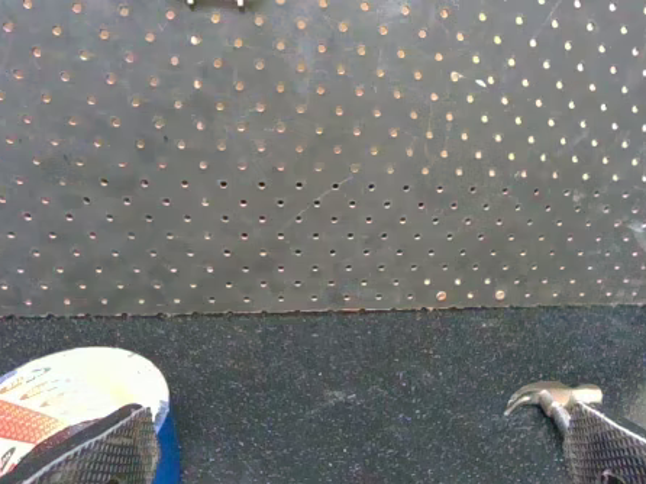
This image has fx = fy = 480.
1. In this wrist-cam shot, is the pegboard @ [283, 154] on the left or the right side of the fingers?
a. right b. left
b.
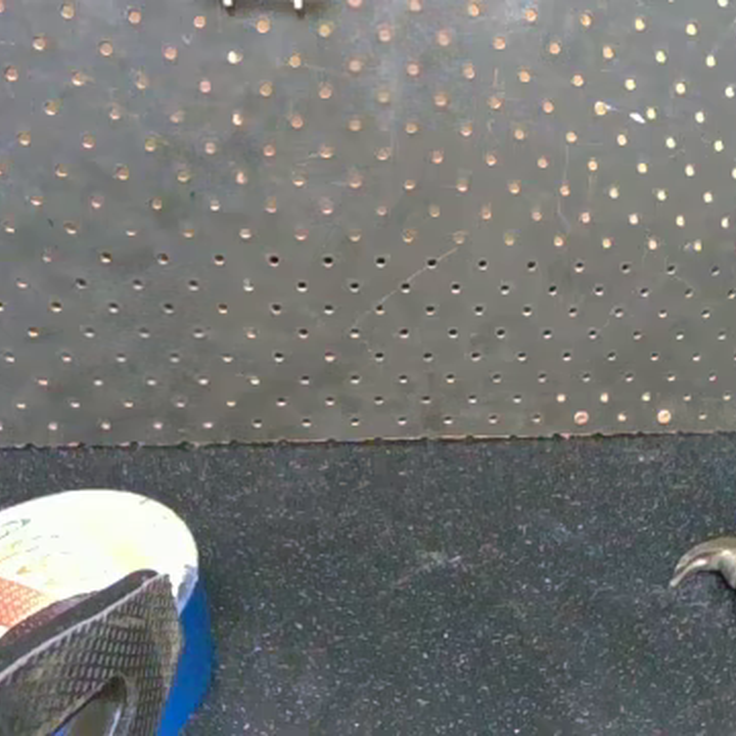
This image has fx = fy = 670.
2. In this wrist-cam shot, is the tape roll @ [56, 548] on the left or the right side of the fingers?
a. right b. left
b.
